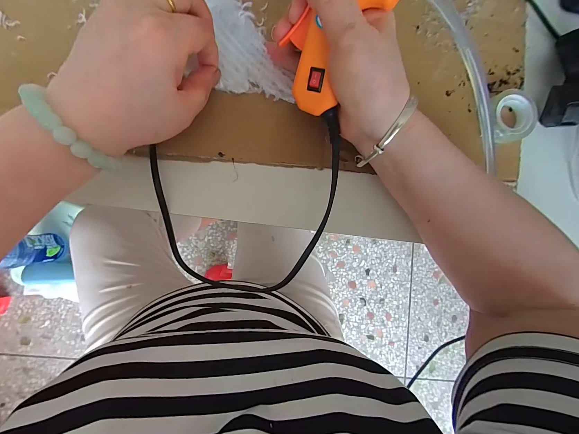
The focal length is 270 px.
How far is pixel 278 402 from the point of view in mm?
172

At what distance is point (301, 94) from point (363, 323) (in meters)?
1.006

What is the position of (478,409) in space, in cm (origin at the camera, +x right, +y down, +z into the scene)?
(11.8, 12.1, 16.7)

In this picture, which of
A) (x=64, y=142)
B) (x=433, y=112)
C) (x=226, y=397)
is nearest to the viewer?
(x=64, y=142)

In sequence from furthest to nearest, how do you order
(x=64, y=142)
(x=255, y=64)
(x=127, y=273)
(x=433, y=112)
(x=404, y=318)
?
(x=404, y=318), (x=127, y=273), (x=433, y=112), (x=255, y=64), (x=64, y=142)

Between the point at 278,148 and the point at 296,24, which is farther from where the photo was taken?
the point at 278,148

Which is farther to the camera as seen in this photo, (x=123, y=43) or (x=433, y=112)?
(x=433, y=112)

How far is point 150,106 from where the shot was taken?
0.163 meters

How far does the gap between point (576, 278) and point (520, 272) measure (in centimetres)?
3.1

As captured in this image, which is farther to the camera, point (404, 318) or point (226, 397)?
point (404, 318)

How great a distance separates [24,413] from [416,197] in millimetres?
263

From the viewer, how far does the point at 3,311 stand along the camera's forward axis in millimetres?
906

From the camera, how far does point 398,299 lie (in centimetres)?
104.6

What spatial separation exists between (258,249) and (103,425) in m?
0.298

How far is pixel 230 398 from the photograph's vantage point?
169 millimetres

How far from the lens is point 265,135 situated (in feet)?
0.763

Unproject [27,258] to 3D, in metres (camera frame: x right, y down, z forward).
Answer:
(-0.556, 0.088, 0.563)

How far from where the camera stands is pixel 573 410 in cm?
14.5

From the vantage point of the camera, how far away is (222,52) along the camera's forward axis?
0.228 m

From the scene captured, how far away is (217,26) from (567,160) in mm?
360

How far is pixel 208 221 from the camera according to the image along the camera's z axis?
97.5cm

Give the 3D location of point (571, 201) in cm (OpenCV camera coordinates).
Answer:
(29.2, -1.6, 27.5)

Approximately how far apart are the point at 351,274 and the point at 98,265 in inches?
32.73
